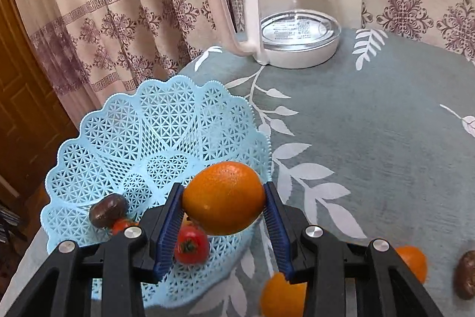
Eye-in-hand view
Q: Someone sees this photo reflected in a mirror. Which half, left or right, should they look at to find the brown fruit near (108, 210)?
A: right
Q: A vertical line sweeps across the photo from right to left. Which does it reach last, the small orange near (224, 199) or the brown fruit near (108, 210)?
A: the brown fruit
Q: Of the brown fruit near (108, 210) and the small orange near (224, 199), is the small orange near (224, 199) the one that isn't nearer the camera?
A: no
